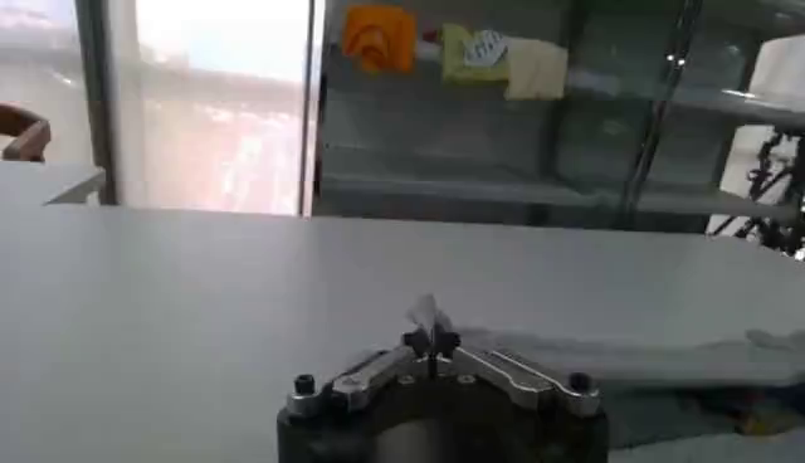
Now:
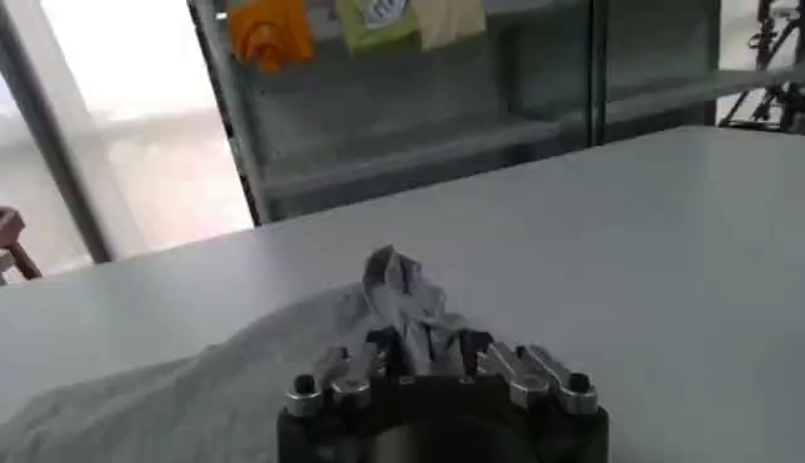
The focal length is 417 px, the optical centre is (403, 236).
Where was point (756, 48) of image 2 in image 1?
[752, 181]
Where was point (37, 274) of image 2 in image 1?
hidden
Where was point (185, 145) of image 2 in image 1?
[232, 109]
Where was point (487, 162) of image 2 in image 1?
[510, 212]
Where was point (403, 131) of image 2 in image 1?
[447, 161]
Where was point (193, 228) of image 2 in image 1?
[210, 191]
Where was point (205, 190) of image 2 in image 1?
[236, 158]
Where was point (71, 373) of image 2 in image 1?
[279, 315]
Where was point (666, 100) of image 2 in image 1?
[682, 204]
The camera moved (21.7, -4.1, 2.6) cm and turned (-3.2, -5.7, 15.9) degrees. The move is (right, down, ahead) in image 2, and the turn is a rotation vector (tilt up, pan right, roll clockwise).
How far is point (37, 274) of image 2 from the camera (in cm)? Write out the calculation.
In image 1: hidden, so can't triangulate
Depth ≈ 128.8 cm
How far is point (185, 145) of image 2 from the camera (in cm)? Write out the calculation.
In image 1: (232, 109)
Lens distortion: small
Without the rotation = (232, 109) rotated by (3.2, 5.7, -15.9) degrees = (246, 134)
Disparity in x = 246 − 185 = 61 px
Pixels from centre = 246 − 403 = -157 px
Depth = (focal length × move right − pixels from centre × move ahead) ÷ disparity = (417 × 21.7 − (-157) × 2.6) ÷ 61 = (9048.9 − (-408.2)) ÷ 61 = 9457.1 ÷ 61 = 155.0 cm
